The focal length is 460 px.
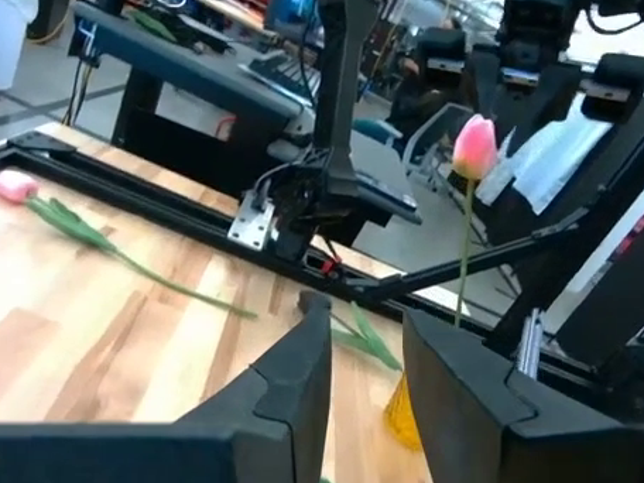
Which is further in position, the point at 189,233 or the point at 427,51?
the point at 189,233

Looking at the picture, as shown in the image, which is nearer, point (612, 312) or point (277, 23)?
point (277, 23)

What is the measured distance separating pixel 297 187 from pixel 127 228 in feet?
0.71

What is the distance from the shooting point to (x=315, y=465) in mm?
79

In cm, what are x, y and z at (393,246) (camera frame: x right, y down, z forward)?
(51.6, 3.7, 331.3)

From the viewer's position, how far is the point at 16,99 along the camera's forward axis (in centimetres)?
269.9

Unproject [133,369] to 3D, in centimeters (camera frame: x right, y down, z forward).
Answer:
(-16.2, 11.0, 39.2)

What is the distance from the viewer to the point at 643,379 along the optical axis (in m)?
0.71

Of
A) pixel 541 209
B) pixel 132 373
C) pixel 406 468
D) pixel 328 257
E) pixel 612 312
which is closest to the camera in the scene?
pixel 132 373

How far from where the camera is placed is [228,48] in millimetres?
1105

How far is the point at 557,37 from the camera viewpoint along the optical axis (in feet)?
1.23

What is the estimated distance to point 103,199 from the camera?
594 millimetres

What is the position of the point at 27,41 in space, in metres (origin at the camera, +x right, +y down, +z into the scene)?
(-2.306, -1.564, 3.598)

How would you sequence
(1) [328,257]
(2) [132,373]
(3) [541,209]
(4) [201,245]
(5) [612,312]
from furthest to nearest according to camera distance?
(3) [541,209]
(5) [612,312]
(1) [328,257]
(4) [201,245]
(2) [132,373]

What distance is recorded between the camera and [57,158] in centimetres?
61.1

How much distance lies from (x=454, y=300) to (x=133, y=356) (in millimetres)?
557

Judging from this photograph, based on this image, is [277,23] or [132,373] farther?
[277,23]

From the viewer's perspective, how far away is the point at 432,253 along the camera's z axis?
11.691ft

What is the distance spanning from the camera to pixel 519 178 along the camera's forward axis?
423.0 centimetres

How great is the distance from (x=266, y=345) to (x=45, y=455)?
0.47 metres

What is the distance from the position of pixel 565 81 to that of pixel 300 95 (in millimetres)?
698

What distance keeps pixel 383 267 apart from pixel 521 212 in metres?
3.61

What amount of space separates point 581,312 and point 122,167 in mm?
3155
